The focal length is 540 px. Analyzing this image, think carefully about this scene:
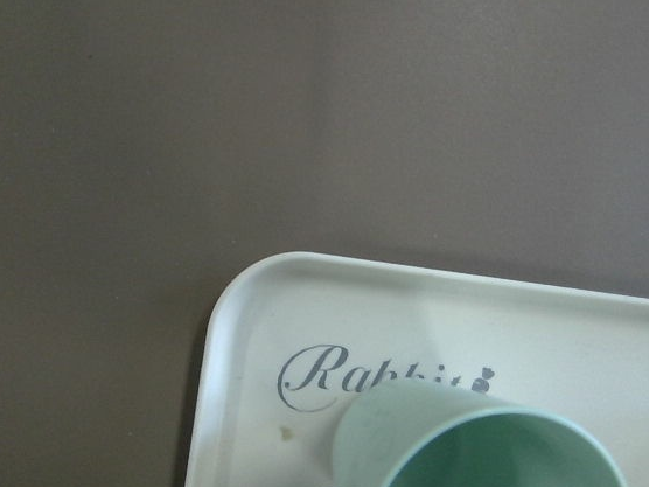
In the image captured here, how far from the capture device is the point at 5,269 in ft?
0.68

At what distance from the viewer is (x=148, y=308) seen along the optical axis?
212 mm

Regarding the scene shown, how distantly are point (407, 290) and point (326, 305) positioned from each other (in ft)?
0.11

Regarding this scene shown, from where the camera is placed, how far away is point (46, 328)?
0.21m

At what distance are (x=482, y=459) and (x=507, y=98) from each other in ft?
0.48

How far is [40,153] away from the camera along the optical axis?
208 mm

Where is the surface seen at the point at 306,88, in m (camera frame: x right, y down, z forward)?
(-0.007, -0.063, 0.220)

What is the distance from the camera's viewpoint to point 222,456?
8.40 inches

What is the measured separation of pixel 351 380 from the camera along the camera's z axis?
0.22 metres

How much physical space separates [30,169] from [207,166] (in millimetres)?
68

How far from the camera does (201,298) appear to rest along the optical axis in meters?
0.21

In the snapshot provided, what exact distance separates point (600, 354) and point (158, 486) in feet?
0.62

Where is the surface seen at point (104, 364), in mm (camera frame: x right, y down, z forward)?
(-86, 47, 210)

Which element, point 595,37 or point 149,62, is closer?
point 149,62

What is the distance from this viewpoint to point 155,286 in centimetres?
21.3

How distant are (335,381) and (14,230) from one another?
0.454ft

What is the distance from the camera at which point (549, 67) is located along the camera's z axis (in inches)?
9.10

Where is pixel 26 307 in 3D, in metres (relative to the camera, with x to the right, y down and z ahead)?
(-0.115, 0.025, 0.207)

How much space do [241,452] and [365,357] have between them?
2.42 inches
